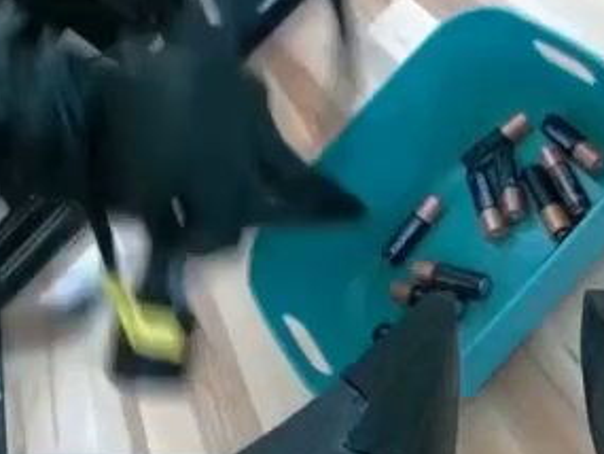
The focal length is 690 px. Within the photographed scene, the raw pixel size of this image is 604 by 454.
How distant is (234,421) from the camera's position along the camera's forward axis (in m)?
0.468

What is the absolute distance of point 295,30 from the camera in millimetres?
640

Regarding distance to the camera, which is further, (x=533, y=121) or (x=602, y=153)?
(x=533, y=121)

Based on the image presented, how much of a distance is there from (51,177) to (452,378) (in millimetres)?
212

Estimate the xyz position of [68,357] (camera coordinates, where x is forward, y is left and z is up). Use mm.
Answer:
(641, 191, -110)

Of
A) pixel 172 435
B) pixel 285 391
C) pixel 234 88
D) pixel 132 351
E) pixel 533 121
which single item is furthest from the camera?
pixel 172 435

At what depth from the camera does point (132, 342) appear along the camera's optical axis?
0.271m

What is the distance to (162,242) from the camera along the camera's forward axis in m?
0.280

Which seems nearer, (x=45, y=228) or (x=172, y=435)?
(x=172, y=435)

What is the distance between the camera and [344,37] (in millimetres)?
583

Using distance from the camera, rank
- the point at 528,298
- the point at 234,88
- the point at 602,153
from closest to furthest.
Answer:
1. the point at 234,88
2. the point at 528,298
3. the point at 602,153

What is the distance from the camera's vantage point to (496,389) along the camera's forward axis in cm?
34.7

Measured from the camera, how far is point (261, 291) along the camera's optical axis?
385 mm

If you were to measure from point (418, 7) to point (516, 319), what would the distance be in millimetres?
308

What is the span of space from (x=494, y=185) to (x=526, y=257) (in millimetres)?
49

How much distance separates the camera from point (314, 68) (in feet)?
1.938

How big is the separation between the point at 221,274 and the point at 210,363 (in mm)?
70

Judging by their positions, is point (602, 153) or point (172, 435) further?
point (172, 435)

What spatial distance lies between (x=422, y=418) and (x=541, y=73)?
341 mm

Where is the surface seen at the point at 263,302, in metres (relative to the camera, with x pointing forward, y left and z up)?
(0.380, 0.018, -0.040)

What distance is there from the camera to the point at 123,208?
279 millimetres

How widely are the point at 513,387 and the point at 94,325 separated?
406 millimetres

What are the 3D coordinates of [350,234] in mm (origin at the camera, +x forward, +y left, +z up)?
(423, -31, -4)
